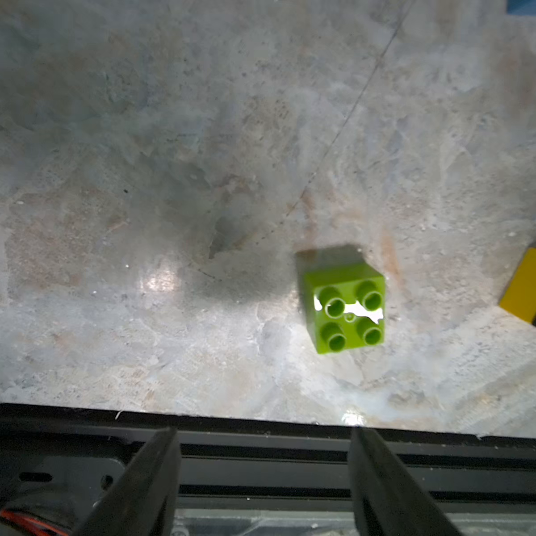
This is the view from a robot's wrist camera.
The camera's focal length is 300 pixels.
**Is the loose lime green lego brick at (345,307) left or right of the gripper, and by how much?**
right 3.4 centimeters

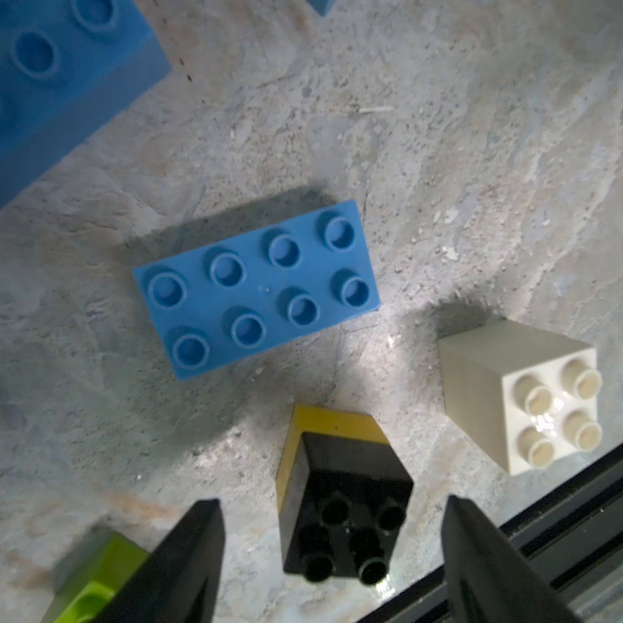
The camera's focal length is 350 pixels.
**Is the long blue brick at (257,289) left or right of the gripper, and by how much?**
left 2.1 centimeters

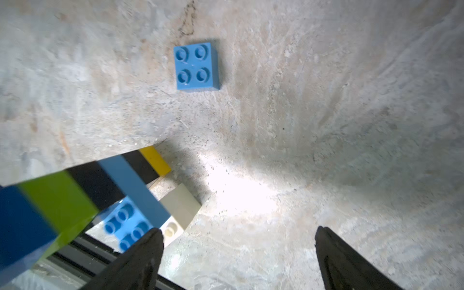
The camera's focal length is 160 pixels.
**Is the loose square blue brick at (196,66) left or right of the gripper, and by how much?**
left 3.3 centimeters

